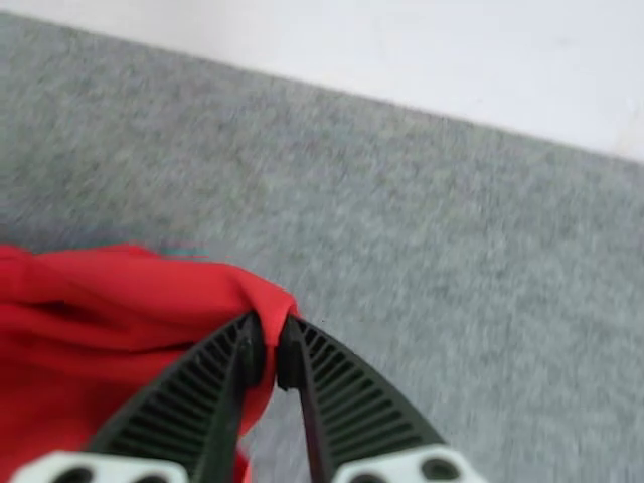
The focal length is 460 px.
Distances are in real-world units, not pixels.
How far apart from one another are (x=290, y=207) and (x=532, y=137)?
0.226 meters

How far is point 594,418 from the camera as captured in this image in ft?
0.907

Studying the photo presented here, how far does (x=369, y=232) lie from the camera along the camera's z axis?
1.049 feet

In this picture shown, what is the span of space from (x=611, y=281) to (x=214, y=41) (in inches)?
14.09

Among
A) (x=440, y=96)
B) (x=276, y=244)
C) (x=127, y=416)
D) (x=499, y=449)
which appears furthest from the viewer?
(x=440, y=96)

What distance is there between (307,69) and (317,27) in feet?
0.123

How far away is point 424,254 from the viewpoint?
1.041 feet

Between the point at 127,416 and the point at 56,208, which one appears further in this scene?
the point at 56,208

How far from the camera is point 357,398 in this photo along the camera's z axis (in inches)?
3.67

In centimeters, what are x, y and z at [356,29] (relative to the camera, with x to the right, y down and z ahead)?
(3.1, -15.9, 35.2)

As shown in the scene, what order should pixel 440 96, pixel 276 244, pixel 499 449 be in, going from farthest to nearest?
1. pixel 440 96
2. pixel 276 244
3. pixel 499 449

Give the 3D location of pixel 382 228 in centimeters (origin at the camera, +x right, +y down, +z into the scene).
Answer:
(4.7, -0.5, 32.3)

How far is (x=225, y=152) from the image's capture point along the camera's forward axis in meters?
0.338

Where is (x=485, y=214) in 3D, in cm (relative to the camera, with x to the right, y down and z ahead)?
(12.7, -1.6, 34.3)

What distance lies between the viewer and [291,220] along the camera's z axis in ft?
1.035

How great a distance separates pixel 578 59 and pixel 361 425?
0.350 m

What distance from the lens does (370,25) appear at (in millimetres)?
347

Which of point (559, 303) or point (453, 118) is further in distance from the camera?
point (453, 118)

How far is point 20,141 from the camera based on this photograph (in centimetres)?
32.1

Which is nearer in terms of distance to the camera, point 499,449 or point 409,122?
point 499,449

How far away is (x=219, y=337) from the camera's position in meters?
0.117
